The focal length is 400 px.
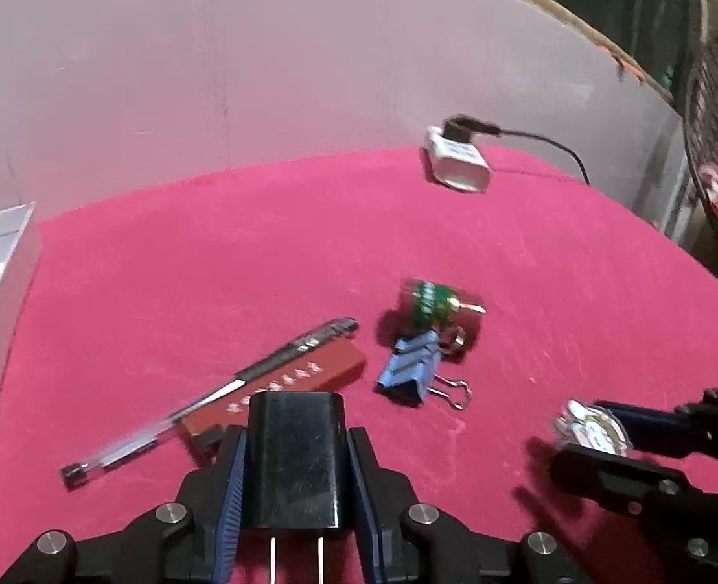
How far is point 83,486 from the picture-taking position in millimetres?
107

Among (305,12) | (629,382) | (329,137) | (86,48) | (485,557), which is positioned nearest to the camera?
(485,557)

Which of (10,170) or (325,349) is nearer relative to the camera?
(325,349)

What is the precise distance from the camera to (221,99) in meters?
0.308

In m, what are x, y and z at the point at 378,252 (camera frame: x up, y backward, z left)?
(0.026, -0.255, -0.012)

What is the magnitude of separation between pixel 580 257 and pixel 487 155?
9.49 inches

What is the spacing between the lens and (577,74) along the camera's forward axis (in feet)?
1.934

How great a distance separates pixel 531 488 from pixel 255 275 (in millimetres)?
177

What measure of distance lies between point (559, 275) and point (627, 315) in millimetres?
61

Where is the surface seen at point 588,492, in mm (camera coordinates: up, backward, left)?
(-65, -110, -84)

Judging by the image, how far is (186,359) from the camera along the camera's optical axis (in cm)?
16.4

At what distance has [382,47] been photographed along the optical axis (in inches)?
14.47

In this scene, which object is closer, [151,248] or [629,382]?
[629,382]

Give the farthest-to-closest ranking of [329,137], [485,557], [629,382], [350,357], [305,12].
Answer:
[329,137] → [305,12] → [629,382] → [350,357] → [485,557]

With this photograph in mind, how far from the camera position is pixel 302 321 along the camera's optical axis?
0.194m

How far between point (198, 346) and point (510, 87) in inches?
22.06

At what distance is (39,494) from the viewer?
9.8 centimetres

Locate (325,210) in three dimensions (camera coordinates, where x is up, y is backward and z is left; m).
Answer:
(0.061, -0.293, 0.024)

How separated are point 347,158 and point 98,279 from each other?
27.8 centimetres

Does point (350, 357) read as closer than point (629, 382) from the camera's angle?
Yes

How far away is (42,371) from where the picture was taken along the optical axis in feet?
0.471

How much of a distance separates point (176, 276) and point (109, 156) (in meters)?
0.159

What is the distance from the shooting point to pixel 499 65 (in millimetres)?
474
